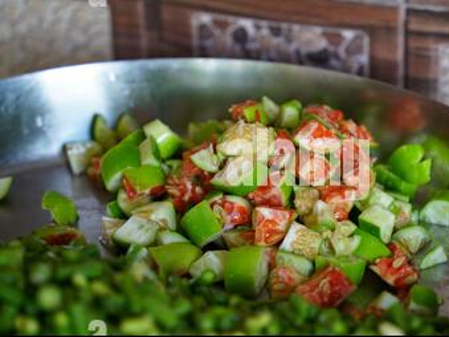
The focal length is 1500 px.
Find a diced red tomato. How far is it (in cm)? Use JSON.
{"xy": [326, 288], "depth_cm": 61.7}
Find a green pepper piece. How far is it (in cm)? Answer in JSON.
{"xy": [175, 258], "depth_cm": 63.6}
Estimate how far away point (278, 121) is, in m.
0.708
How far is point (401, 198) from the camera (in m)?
0.682
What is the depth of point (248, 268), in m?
0.622
